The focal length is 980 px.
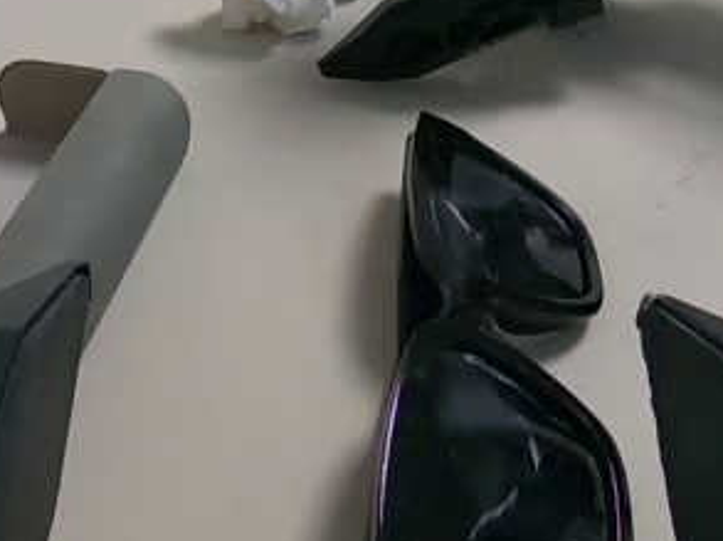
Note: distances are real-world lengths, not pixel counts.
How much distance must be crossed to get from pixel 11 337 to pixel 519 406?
0.407 ft

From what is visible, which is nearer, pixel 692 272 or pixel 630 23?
pixel 692 272

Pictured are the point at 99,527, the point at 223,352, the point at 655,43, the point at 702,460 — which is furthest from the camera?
the point at 655,43

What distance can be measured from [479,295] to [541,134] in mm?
94

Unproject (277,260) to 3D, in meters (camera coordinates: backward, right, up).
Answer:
(-0.249, -0.022, 0.003)

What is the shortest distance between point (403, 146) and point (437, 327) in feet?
0.327

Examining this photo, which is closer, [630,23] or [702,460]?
[702,460]

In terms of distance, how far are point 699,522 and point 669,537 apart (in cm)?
9.0

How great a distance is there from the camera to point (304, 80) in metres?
0.316

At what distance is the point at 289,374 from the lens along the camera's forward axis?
22.0 cm

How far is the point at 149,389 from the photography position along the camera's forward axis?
215 millimetres

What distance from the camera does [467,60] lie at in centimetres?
33.1

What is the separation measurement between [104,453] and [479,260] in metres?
0.096

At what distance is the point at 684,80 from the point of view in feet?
1.072

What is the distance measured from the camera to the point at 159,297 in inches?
9.33

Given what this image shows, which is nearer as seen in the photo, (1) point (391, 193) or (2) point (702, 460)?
(2) point (702, 460)

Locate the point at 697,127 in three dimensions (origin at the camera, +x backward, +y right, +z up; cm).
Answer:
(-30.6, 10.2, 4.4)

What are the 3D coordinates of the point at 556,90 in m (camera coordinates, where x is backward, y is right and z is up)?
(-0.318, 0.062, 0.058)

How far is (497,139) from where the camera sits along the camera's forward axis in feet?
0.972

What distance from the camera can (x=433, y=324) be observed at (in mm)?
204

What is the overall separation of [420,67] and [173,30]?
0.290 feet

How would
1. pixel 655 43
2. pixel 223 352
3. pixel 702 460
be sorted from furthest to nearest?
pixel 655 43
pixel 223 352
pixel 702 460

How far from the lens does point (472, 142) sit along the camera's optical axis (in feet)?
0.877
